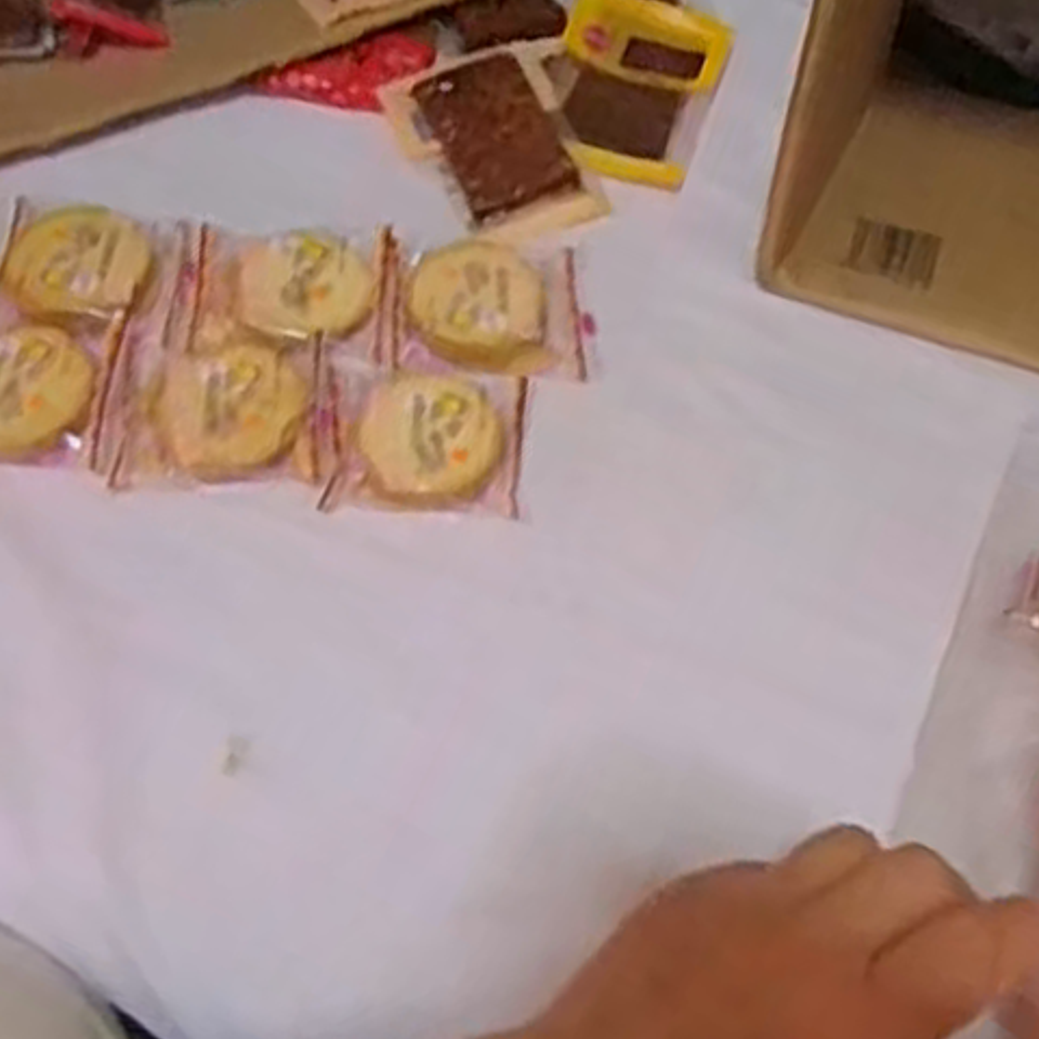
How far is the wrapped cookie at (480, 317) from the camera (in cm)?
54.7
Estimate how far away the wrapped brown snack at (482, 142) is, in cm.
59.9
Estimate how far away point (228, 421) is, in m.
0.506
